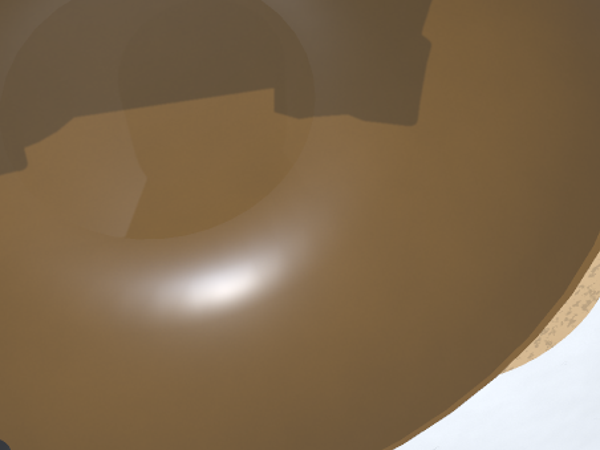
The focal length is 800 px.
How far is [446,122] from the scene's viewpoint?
209 millimetres

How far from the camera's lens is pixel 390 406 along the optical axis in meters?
0.231

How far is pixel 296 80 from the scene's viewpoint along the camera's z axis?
20.5cm

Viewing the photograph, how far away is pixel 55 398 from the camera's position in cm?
22.1

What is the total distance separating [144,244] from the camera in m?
0.226

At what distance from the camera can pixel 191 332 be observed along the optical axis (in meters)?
0.239

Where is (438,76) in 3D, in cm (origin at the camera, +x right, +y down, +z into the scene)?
(3.5, -3.7, 20.1)

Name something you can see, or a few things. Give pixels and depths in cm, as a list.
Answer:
- bowl (173, 198): 21.9 cm

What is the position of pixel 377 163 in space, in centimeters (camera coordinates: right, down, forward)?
(2.2, -1.7, 22.3)

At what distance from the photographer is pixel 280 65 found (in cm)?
20.1

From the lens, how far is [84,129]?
0.197 metres
